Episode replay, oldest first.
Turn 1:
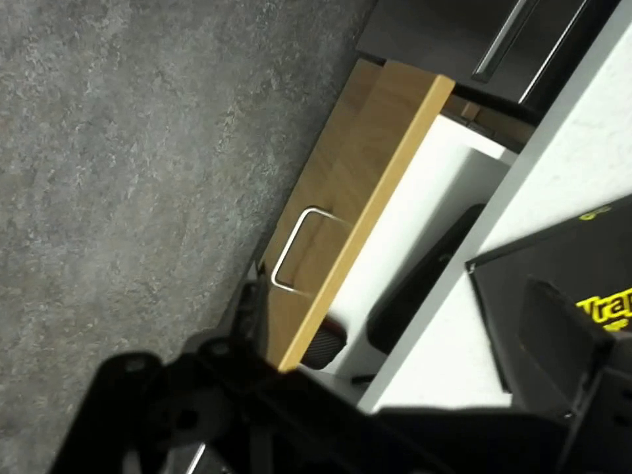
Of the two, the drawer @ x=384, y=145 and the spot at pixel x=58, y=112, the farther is the spot at pixel x=58, y=112.
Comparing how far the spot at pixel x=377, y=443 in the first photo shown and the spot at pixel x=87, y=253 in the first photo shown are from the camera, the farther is the spot at pixel x=87, y=253 in the first photo shown.
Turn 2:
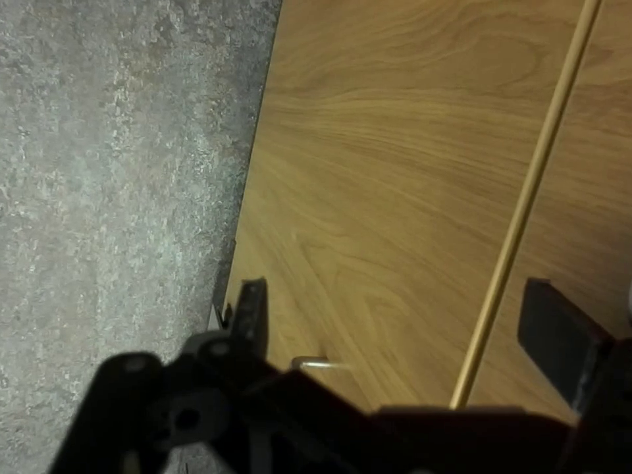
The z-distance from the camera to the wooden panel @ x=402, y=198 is 288 mm.
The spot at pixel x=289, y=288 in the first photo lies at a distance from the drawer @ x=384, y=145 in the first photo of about 194 mm.
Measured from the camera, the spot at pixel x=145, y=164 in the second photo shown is 793 mm away.
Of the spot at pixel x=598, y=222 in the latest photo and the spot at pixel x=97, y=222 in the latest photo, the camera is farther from the spot at pixel x=97, y=222 in the latest photo.
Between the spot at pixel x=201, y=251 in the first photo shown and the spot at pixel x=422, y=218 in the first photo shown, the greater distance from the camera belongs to the spot at pixel x=201, y=251 in the first photo shown.
